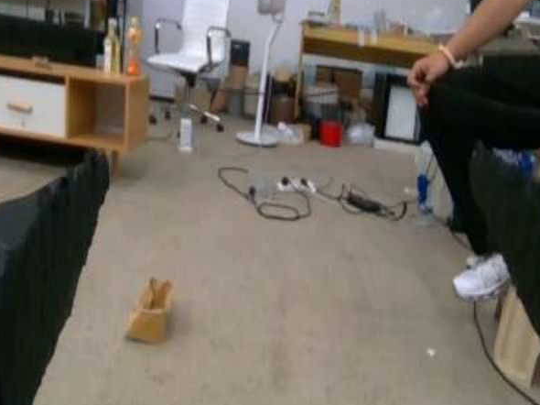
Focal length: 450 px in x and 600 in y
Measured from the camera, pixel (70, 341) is 1.04 metres away.
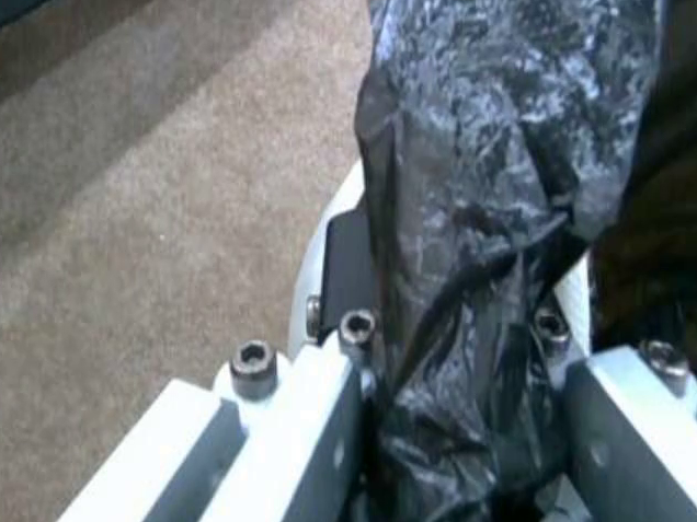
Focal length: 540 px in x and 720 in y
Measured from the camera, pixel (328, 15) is 0.74 metres away.
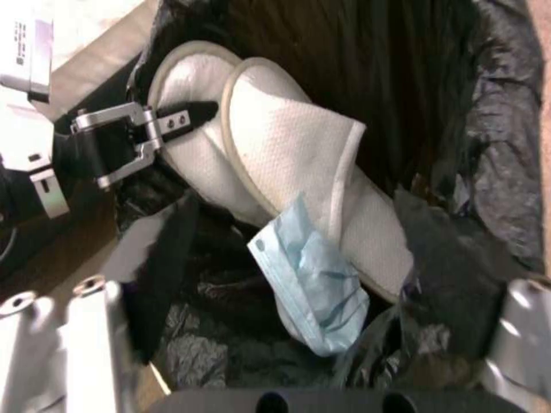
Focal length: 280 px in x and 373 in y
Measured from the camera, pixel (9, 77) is 0.18 metres away.
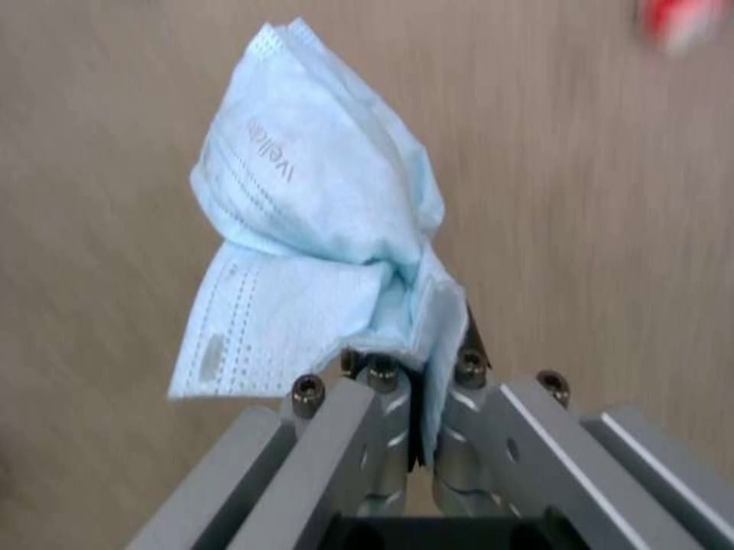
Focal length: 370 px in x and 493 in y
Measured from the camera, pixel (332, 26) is 0.44 metres away.
